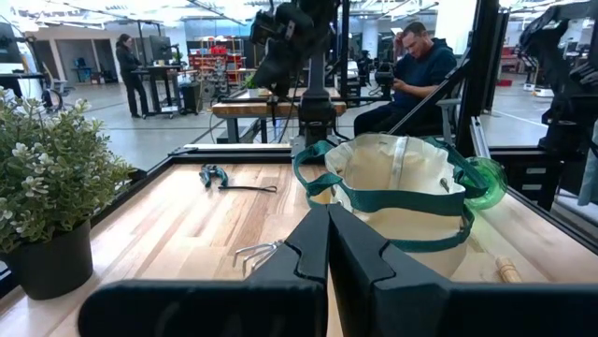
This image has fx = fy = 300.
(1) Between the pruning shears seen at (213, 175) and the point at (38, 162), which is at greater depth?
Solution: The pruning shears seen at (213, 175).
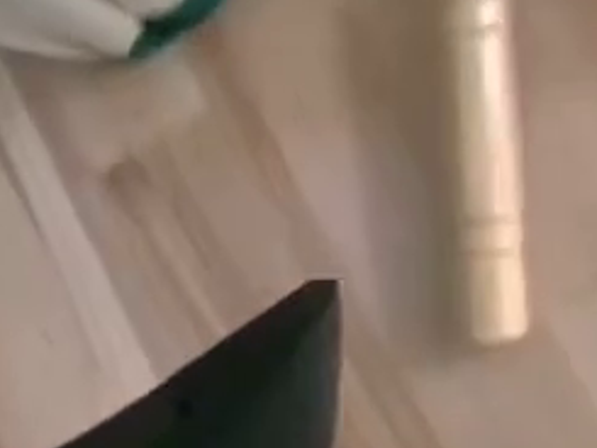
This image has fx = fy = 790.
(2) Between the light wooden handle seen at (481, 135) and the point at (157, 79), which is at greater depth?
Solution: The point at (157, 79).
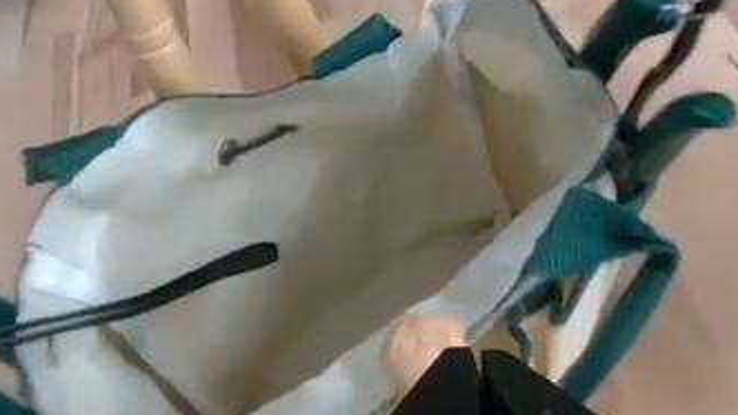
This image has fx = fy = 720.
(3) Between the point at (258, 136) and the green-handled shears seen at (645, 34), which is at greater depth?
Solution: The point at (258, 136).
